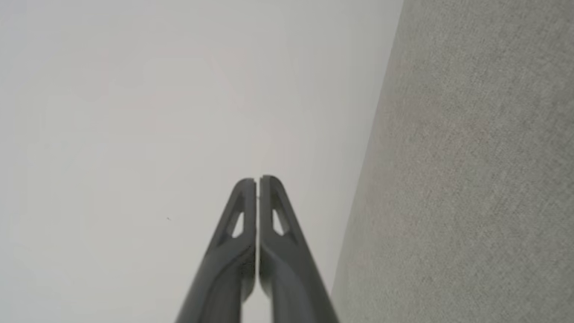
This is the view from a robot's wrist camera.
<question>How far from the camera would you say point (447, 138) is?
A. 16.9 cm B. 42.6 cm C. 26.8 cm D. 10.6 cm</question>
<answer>C</answer>
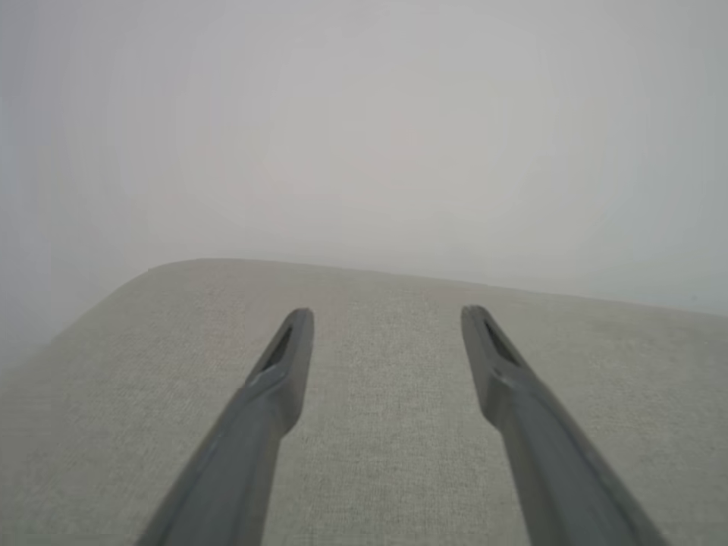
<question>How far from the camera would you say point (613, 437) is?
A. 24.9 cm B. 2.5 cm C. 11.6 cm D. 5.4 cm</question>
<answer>A</answer>
